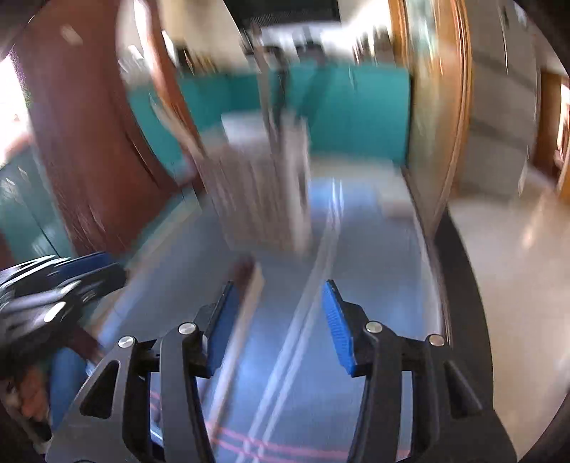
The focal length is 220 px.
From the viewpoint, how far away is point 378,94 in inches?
44.55

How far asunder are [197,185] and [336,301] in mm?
367

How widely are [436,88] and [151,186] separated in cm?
115.5

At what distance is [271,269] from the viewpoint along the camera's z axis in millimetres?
277

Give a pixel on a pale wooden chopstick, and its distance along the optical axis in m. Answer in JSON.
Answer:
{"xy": [246, 303], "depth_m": 0.240}

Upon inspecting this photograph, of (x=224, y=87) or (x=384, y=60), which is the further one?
(x=224, y=87)

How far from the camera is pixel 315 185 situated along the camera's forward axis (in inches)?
15.06

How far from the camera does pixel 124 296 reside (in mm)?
237

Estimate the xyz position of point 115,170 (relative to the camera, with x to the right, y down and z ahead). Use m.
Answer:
(-0.230, -0.083, 0.229)

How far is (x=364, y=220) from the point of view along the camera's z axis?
0.297 metres

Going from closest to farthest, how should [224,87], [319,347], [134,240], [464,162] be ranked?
[319,347] < [134,240] < [464,162] < [224,87]

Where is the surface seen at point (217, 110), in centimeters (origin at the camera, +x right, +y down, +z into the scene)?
(-45.0, -82.7, 130.0)

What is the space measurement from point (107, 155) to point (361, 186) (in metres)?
0.398

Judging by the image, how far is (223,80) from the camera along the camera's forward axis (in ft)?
4.183

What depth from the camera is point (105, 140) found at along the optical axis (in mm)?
206

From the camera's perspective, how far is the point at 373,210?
298 millimetres

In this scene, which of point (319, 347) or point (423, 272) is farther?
point (423, 272)

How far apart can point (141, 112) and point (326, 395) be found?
111.9cm
